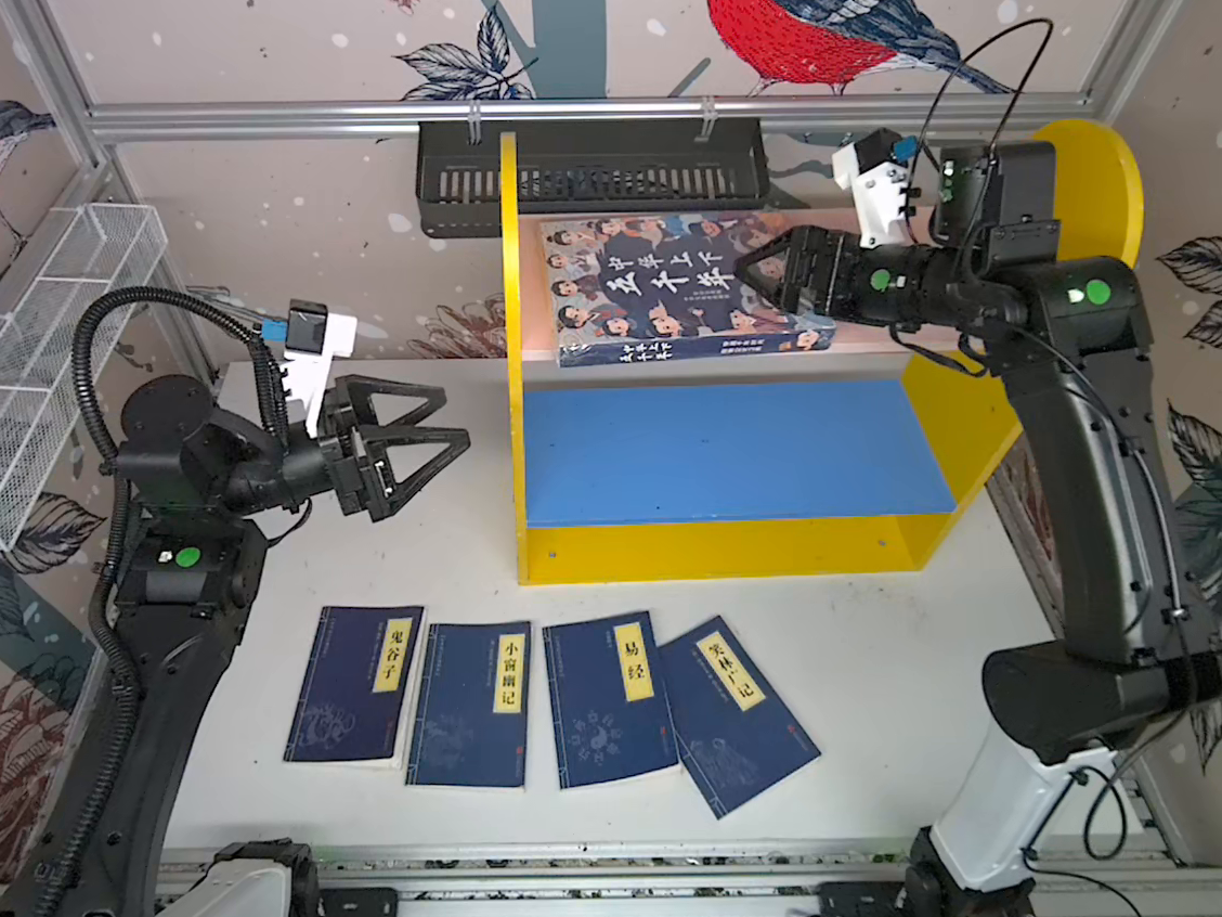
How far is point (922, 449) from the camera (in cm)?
94.6
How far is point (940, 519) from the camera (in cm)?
90.2
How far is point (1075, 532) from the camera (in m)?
0.471
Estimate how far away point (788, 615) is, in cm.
95.5
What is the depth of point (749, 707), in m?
0.870
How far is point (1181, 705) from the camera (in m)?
0.483
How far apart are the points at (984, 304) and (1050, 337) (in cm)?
4.1
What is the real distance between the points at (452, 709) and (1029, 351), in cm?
66.5
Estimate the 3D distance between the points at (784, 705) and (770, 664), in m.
0.055
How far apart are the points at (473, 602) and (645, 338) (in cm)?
46.2
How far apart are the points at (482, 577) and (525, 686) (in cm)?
16.2
